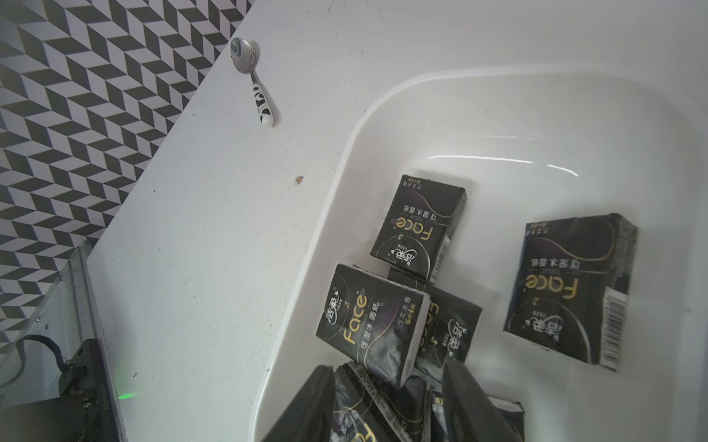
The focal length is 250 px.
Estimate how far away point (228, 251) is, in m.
0.279
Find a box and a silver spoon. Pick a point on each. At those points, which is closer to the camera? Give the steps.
Box: pixel (416, 231), depth: about 16.6 cm
Silver spoon: pixel (244, 56), depth: about 35.8 cm
Compare the depths: 16.6 < 35.8
Closer: box
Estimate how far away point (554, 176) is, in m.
0.154
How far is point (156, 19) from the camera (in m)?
0.386
